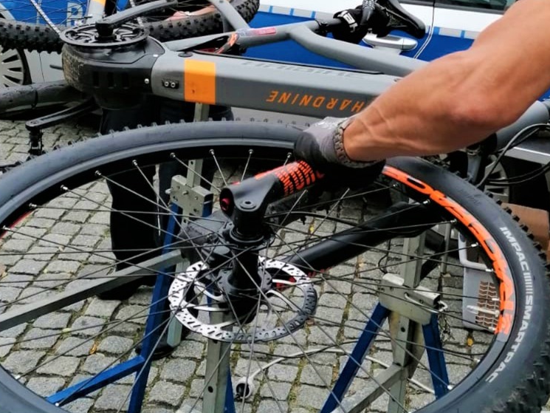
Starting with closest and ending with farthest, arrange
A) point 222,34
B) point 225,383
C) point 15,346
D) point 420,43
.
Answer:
point 225,383, point 222,34, point 15,346, point 420,43

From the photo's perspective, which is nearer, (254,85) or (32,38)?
(254,85)

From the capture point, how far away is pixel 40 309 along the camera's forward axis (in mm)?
2478

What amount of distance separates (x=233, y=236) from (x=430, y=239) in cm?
237

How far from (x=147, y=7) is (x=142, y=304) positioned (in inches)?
62.1

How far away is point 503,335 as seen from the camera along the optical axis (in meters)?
1.55

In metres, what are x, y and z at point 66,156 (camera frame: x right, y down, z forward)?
(-0.50, -0.12, 1.94)

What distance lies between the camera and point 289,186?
163cm

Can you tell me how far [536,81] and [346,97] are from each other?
33.5 inches

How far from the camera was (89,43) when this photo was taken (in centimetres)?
219

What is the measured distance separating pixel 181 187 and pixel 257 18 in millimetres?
2237

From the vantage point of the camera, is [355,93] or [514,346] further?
[355,93]

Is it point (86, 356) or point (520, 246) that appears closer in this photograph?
point (520, 246)

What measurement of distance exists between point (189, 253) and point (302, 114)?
55cm

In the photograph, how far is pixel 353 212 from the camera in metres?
4.64

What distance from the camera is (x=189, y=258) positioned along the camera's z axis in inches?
96.4

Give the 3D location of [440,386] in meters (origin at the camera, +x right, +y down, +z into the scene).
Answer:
(0.44, 0.48, 2.07)

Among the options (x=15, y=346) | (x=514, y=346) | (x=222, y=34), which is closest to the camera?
(x=514, y=346)

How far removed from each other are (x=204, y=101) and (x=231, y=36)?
20.9 inches

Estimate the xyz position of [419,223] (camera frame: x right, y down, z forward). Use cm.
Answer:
(36, 4, 197)

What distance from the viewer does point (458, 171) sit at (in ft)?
7.47

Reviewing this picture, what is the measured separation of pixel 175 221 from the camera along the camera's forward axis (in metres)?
2.73

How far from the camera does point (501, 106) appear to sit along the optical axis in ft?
4.13
